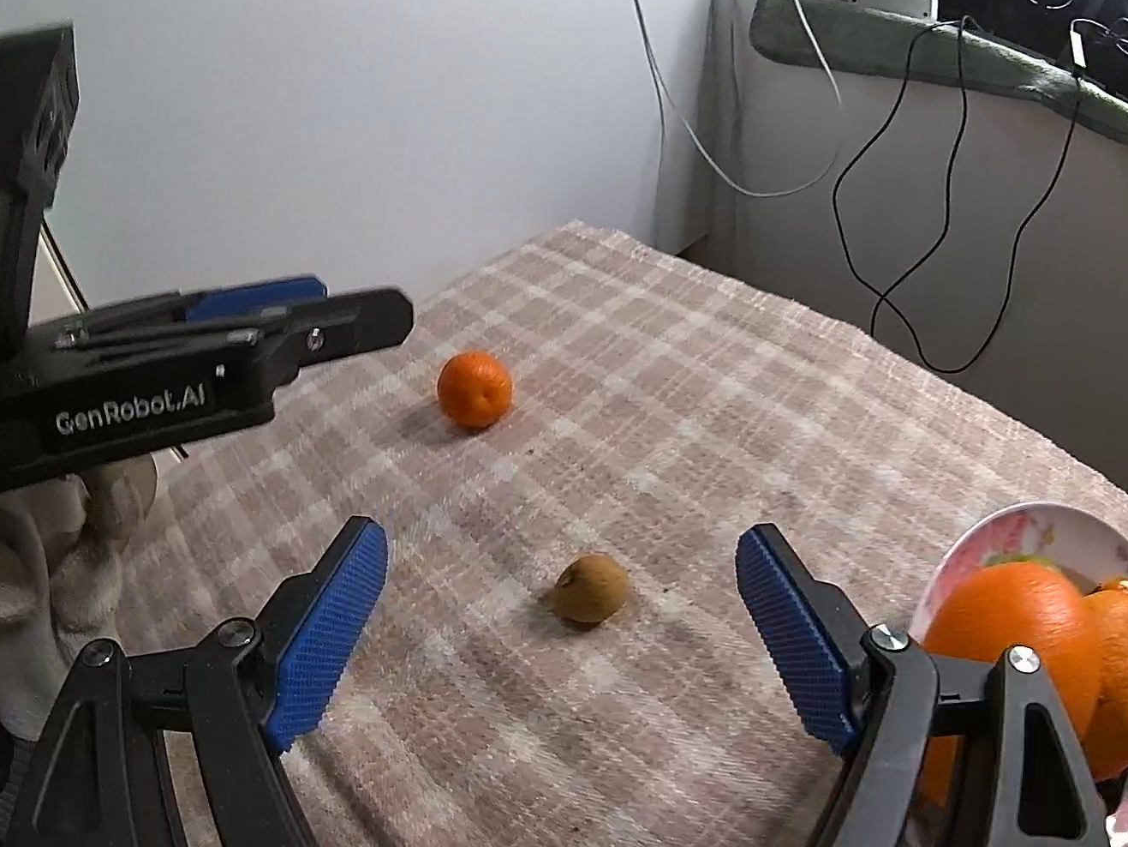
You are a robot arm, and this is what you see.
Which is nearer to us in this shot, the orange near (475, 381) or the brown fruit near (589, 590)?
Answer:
The brown fruit.
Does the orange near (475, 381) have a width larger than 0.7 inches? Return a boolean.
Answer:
True
